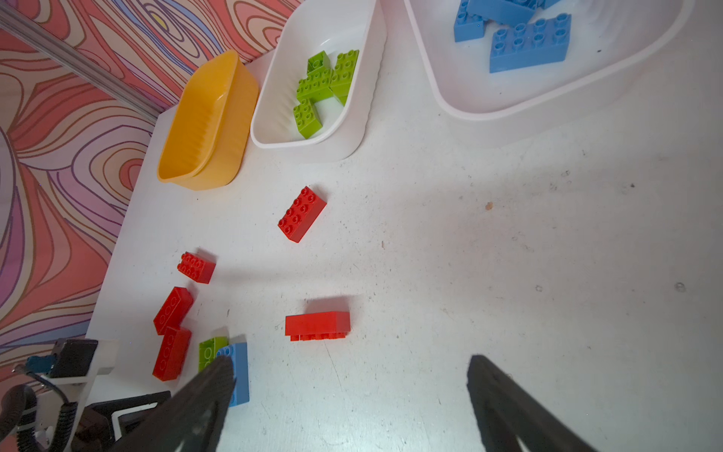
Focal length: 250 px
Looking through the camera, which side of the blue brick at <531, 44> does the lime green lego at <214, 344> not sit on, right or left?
right
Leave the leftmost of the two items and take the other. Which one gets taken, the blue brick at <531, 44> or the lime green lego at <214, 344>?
the blue brick
